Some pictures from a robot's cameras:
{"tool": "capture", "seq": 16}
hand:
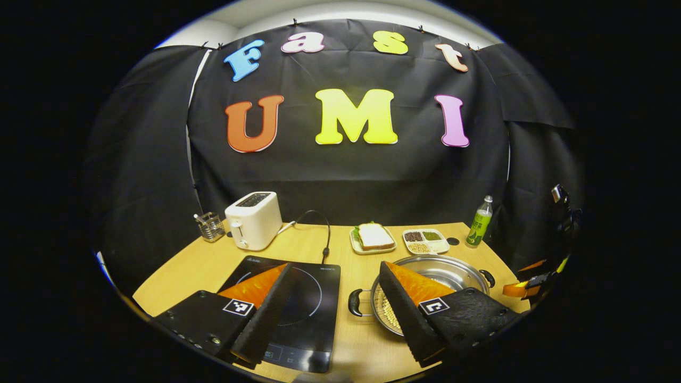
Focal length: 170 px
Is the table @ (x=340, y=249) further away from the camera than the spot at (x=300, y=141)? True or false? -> False
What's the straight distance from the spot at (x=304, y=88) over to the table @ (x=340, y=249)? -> About 29.5 in
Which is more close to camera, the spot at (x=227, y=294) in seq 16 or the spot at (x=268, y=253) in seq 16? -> The spot at (x=227, y=294) in seq 16
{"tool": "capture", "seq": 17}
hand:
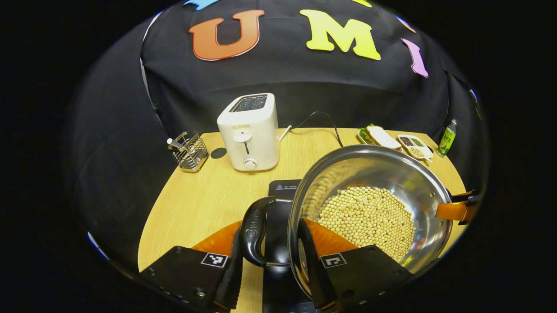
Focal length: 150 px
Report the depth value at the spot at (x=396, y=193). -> About 7.2 in
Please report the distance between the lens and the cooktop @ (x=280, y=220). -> About 7.4 in
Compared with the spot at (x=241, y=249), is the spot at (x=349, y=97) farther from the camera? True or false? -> True
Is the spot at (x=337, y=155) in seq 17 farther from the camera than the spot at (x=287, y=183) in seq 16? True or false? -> False
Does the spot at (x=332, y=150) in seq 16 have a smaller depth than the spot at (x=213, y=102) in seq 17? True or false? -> False
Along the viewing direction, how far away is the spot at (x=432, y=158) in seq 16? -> About 25.9 in
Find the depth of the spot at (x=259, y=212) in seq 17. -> About 4.7 in
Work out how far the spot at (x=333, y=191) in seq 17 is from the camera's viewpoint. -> About 7.7 in
